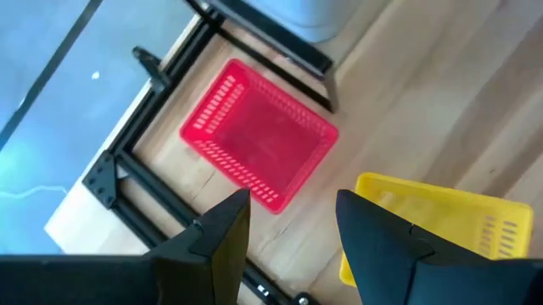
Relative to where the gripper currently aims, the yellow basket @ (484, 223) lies twenty-two centimetres to the right and eleven centimetres down.
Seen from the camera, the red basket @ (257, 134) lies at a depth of thirty-six centimetres.
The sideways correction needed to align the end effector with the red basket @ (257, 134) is three centimetres to the left.
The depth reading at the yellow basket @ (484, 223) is twenty-nine centimetres.
